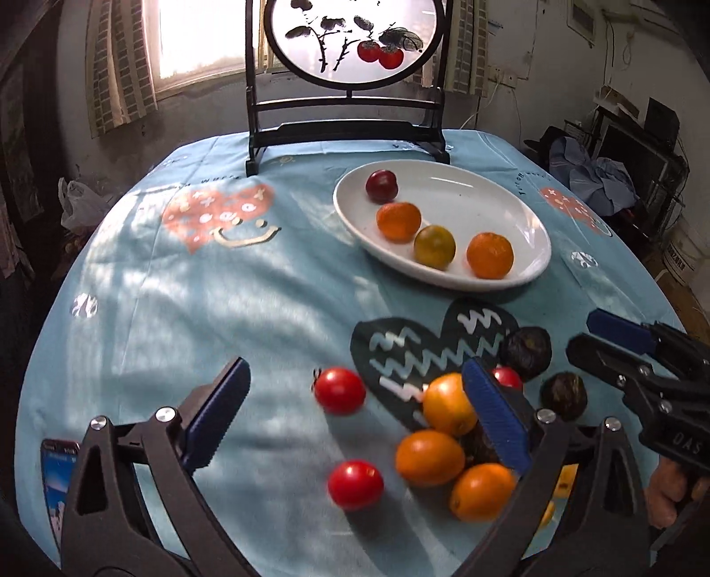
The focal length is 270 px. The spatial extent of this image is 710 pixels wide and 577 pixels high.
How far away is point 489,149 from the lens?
53.7 cm

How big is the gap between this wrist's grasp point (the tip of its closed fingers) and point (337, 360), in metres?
0.061

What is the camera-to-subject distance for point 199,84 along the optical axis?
0.726m

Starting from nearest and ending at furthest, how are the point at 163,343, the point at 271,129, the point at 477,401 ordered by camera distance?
the point at 477,401 < the point at 163,343 < the point at 271,129

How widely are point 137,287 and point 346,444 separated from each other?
24.7 centimetres

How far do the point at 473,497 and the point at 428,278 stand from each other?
0.161 m

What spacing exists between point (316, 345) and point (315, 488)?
102 millimetres

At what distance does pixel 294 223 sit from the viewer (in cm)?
29.5

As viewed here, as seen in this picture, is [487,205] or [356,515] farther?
[487,205]

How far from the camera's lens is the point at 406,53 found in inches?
13.25

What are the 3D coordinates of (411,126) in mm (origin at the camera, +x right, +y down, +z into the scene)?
(109, -299, 459)

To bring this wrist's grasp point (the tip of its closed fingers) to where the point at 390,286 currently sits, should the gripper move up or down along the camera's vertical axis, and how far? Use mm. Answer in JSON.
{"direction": "up", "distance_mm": 31}

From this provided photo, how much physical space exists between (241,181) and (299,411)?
0.339 metres

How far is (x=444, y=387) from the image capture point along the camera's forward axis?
146mm

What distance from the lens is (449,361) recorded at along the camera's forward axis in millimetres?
191

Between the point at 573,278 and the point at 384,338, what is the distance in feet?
0.822

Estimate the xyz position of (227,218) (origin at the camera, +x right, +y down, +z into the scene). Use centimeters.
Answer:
(-15.3, -7.6, 29.7)

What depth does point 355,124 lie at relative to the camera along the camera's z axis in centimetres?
44.1

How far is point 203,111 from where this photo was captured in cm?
81.0

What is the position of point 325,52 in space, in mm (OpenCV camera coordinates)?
(-50, -389, 341)

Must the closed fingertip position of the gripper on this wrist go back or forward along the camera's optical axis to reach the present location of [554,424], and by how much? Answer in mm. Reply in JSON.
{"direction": "back", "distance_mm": 73}

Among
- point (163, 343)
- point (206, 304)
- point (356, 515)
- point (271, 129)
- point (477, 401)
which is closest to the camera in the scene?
point (477, 401)

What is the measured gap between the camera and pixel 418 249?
0.235 meters

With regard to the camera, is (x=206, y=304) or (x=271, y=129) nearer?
(x=206, y=304)

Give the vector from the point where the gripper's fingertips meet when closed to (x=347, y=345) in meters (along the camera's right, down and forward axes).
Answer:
(-0.006, 0.012, 0.065)

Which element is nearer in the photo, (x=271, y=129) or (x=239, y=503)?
(x=239, y=503)

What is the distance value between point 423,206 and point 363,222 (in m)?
0.093
